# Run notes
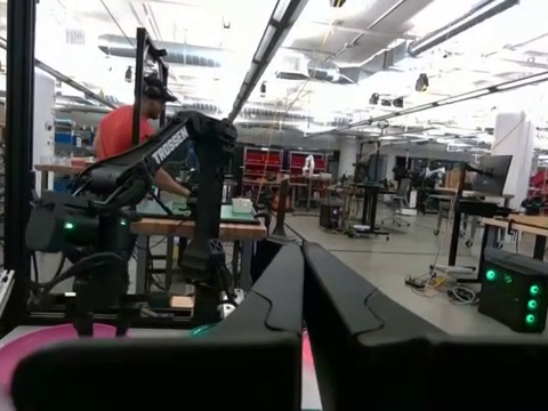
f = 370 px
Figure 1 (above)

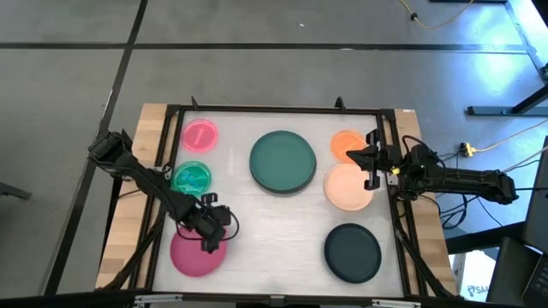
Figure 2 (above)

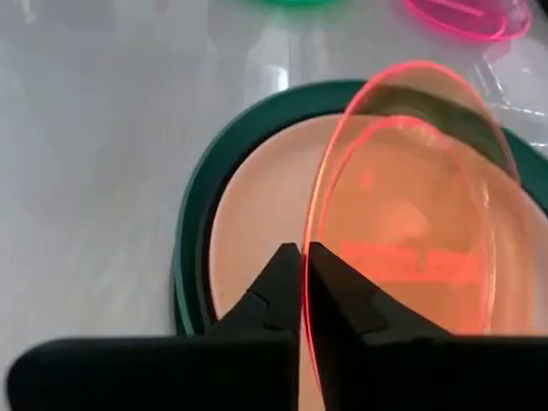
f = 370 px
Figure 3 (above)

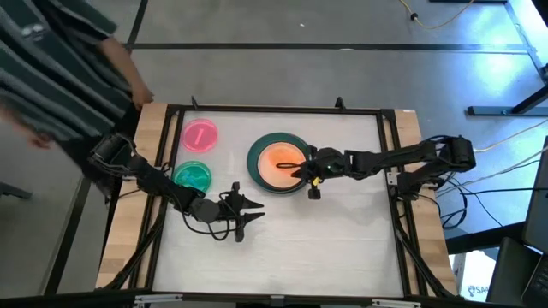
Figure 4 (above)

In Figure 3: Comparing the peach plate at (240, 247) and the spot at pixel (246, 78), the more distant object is the spot at pixel (246, 78).
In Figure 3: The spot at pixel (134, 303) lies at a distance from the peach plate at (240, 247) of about 0.07 metres.
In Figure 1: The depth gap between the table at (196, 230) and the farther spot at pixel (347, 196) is 5.06 metres.
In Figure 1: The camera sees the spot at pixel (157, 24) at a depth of 4.79 metres.
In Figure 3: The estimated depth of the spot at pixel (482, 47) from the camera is 0.40 metres.
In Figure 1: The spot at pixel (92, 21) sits 4.81 metres from the camera.
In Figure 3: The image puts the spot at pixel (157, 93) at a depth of 0.28 metres.
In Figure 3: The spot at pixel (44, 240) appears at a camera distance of 0.20 metres.
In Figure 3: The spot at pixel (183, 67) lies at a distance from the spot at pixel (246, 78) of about 0.05 metres.
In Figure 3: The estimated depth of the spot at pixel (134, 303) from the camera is 0.20 metres.
